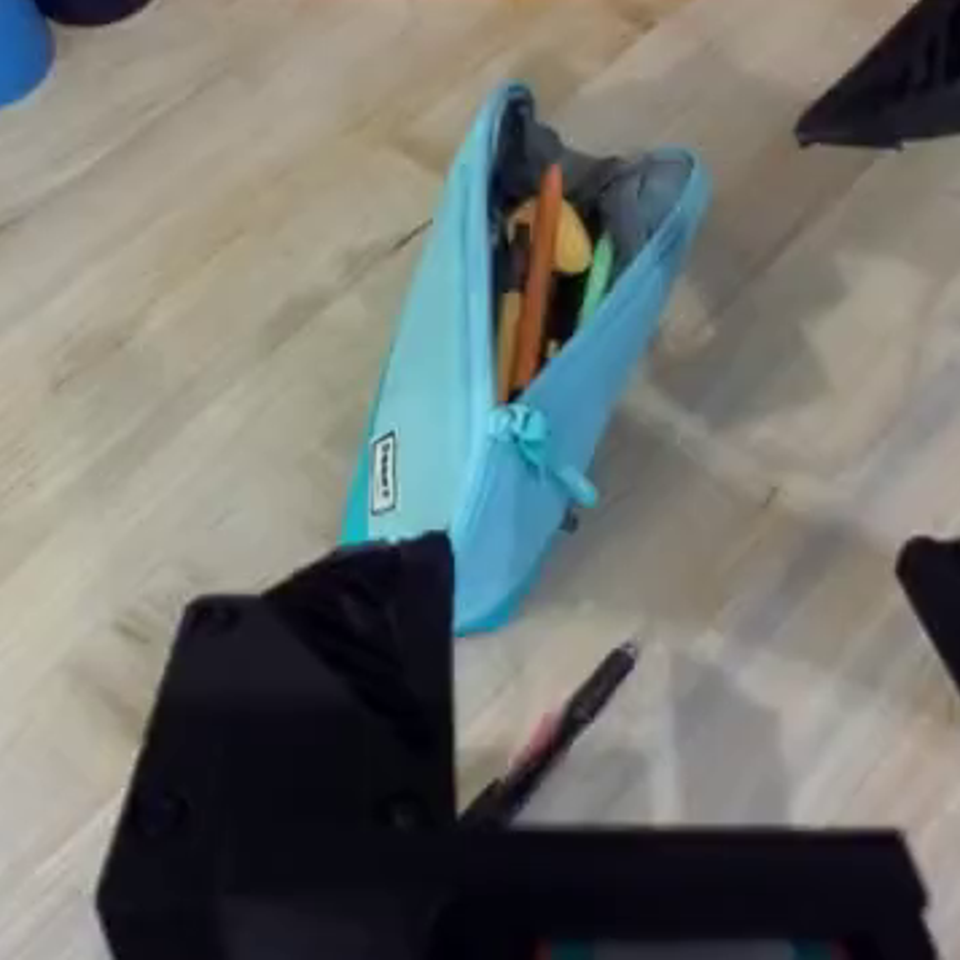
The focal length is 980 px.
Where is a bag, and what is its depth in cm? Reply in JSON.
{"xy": [474, 463], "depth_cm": 34.3}
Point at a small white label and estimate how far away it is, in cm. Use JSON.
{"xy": [385, 450], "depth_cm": 39.4}
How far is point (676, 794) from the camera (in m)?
0.40
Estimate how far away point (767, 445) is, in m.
0.46
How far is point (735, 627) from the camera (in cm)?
42.6
